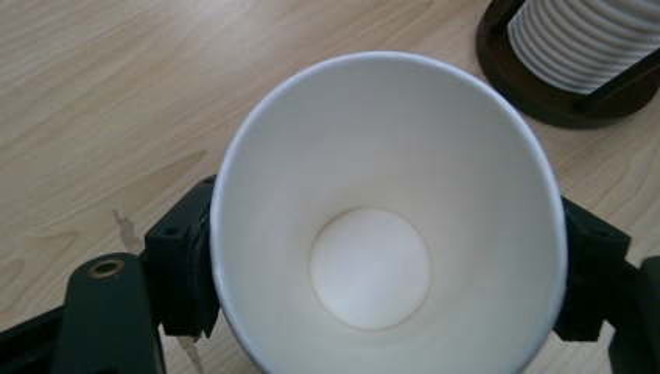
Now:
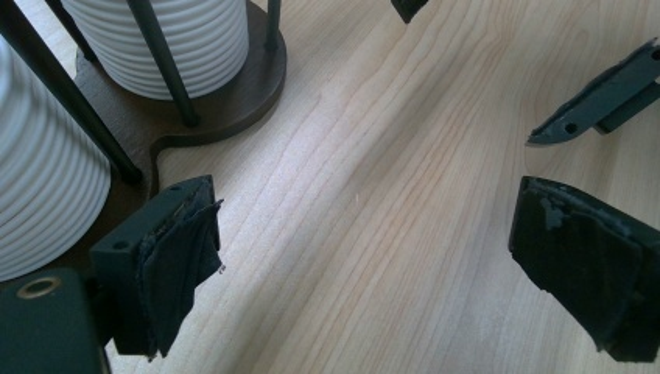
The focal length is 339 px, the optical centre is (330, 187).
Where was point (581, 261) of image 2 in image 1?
on the gripper
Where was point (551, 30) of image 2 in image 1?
out of view
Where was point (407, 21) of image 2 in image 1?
moved
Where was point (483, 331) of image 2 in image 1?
out of view
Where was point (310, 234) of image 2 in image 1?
out of view
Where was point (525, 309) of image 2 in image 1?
out of view
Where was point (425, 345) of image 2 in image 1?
out of view
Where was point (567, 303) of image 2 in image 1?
on the gripper
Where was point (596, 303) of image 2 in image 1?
on the gripper
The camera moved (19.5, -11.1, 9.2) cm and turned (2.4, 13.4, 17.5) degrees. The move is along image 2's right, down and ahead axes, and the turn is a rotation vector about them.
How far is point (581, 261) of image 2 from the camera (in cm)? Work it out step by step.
In image 1: it moves with the camera, so can't triangulate
Depth by eye ≈ 7.2 cm
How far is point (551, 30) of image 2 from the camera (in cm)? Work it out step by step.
In image 1: out of view, so can't triangulate
Depth by eye ≈ 25.4 cm
